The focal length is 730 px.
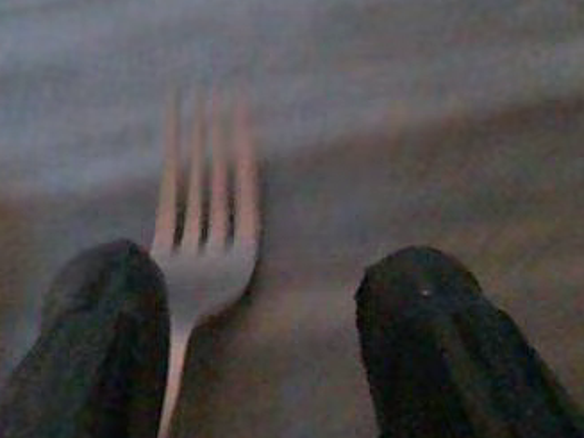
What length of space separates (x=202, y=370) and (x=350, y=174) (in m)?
0.055

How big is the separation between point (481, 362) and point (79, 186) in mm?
110

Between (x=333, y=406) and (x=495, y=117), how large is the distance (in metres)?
0.081

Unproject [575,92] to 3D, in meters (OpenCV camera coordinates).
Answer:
(0.059, -0.027, 0.160)

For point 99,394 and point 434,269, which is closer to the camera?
point 99,394

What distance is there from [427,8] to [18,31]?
13.5cm

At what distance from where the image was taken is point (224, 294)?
0.416ft

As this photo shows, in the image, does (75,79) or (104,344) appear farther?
(75,79)

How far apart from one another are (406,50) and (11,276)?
0.110 metres

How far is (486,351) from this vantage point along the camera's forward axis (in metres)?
0.077

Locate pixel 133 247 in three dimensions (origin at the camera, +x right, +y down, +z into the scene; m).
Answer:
(-0.024, 0.004, 0.108)

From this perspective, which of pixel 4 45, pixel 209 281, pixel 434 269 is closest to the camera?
pixel 434 269

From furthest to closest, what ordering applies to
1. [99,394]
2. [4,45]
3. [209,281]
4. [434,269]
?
[4,45] > [209,281] > [434,269] > [99,394]

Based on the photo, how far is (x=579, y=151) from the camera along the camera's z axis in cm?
14.5

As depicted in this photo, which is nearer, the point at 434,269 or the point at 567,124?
the point at 434,269

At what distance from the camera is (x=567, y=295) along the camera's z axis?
11.7cm

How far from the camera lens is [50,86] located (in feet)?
0.662

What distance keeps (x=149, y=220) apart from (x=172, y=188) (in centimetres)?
1.1

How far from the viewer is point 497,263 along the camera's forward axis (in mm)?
125

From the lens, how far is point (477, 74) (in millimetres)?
172

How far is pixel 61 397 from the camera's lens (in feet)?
0.215

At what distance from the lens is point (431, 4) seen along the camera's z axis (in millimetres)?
203

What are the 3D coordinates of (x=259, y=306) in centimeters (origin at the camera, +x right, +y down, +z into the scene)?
(-0.6, 1.5, 12.4)
